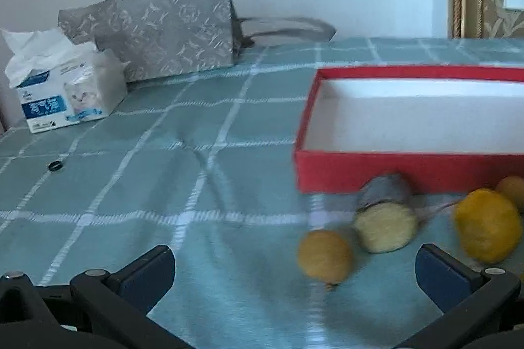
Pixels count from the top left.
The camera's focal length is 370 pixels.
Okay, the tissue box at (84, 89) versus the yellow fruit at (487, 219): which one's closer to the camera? the yellow fruit
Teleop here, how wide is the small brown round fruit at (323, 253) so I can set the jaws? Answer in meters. 0.030m
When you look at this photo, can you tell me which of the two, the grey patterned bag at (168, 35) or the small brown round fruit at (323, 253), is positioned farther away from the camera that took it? the grey patterned bag
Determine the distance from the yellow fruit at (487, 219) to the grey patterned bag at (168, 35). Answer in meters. 0.498m
